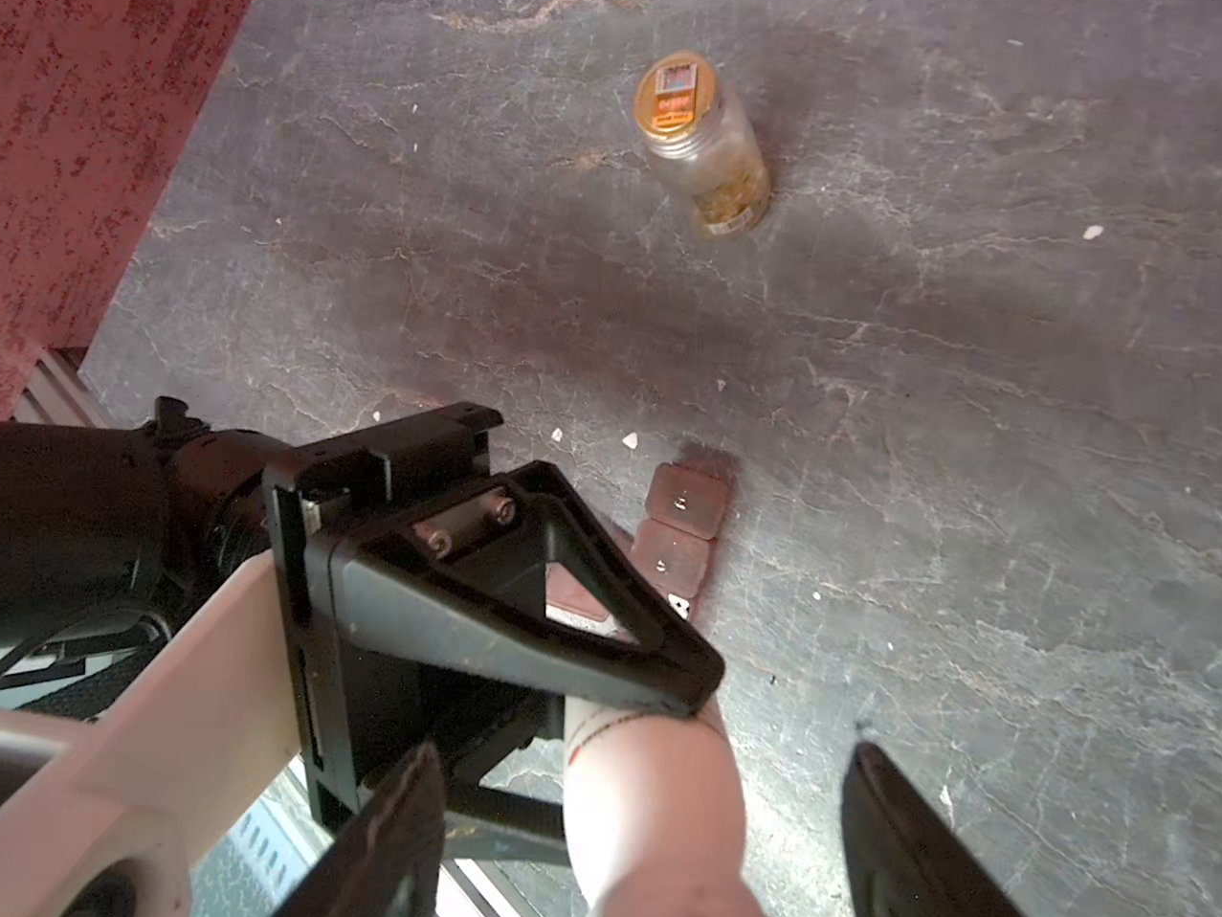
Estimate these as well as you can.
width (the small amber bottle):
48 millimeters.
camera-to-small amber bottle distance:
274 millimeters.
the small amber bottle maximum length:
95 millimeters.
